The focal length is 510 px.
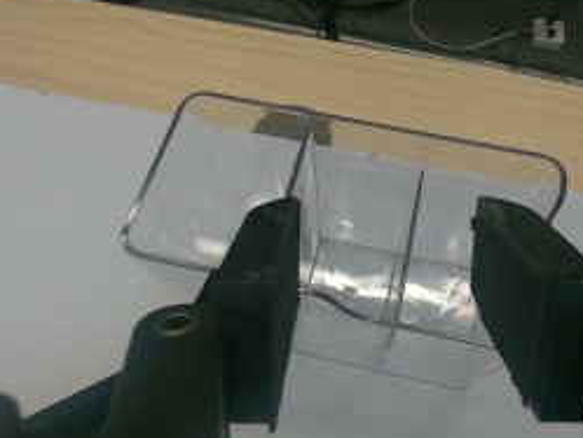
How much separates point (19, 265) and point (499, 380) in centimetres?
23.8

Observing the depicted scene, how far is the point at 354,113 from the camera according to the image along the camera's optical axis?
0.31 metres

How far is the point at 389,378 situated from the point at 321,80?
19.3 centimetres

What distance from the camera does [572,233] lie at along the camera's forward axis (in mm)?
247

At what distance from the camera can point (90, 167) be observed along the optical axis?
0.952 feet

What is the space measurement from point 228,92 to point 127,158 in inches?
3.10

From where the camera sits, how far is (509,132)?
11.82 inches

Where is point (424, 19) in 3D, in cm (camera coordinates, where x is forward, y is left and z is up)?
(118.5, -32.1, 47.9)

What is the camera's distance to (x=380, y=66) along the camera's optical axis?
331 millimetres

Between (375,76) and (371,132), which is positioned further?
(375,76)

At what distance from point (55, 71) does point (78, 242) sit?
5.55 inches

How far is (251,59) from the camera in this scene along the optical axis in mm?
341

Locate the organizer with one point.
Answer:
(352, 237)

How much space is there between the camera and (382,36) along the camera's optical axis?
1173 mm

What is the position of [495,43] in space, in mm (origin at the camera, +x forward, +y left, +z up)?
(1132, -474, 409)

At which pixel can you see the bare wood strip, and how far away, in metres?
(200, 57), 0.345 metres

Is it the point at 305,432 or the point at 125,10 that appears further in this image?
the point at 125,10

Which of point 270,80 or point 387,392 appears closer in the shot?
point 387,392

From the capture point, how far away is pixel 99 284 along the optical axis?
0.26 metres
